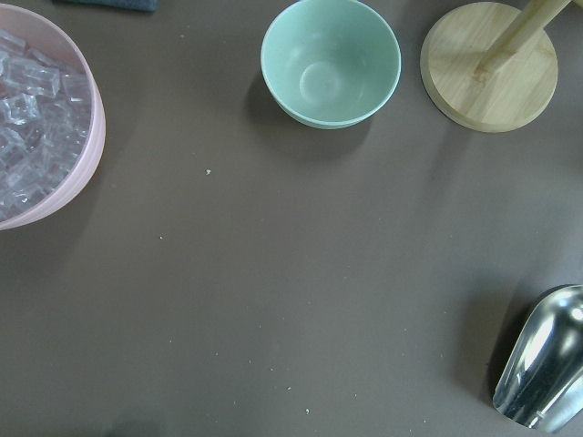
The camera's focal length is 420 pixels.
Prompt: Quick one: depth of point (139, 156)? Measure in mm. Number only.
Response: 439

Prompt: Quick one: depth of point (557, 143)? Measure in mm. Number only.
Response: 456

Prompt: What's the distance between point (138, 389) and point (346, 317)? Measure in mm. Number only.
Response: 212

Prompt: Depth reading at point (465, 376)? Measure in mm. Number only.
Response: 414

